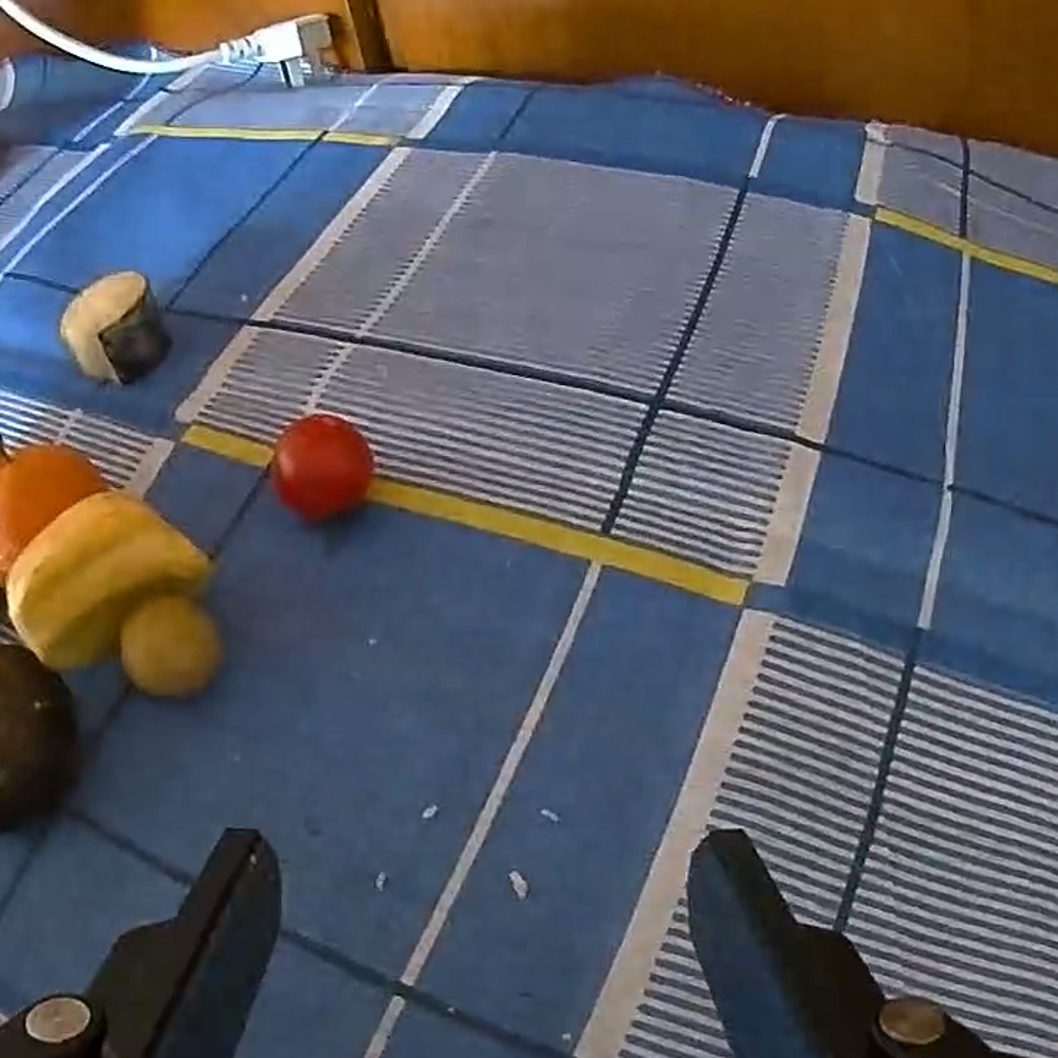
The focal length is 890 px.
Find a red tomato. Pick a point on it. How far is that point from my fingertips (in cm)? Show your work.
Where the fingertips would meet: at (489, 852), depth ≈ 12.9 cm
Red tomato: at (322, 464), depth ≈ 21.2 cm
Forward = object depth − fingertip depth = 21.2 − 12.9 = 8.3 cm
Right of the fingertips ≈ -4.0 cm
Down from the fingertips ≈ -7.1 cm
Distance = √(forward² + right² + down²) = √(8.3² + (-4.0)² + (-7.1)²) = 11.6 cm
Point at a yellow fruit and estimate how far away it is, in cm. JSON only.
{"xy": [98, 576], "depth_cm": 18.7}
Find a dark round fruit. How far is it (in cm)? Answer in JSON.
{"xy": [0, 738], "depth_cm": 18.0}
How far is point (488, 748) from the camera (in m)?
0.188
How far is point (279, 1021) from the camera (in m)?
0.163
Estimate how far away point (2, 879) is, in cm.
18.4
